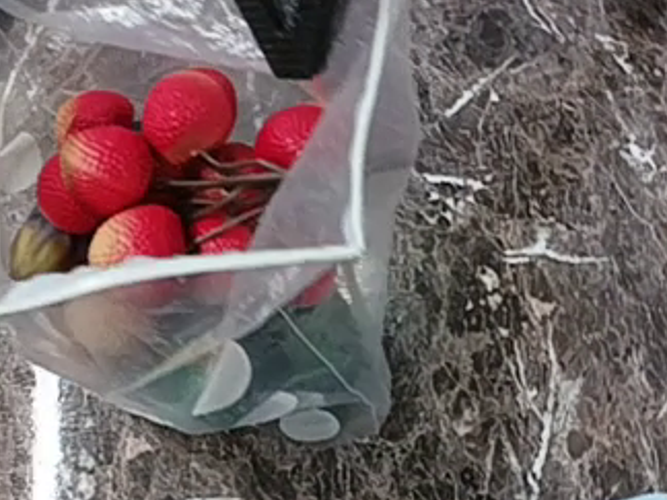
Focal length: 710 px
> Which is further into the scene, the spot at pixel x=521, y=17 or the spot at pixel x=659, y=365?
The spot at pixel x=521, y=17
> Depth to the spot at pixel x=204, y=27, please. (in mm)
237 mm
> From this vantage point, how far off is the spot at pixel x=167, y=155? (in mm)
275 mm
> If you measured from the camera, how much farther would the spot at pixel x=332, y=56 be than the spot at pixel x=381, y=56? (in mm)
29 mm
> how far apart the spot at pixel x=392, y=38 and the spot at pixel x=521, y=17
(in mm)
390 mm
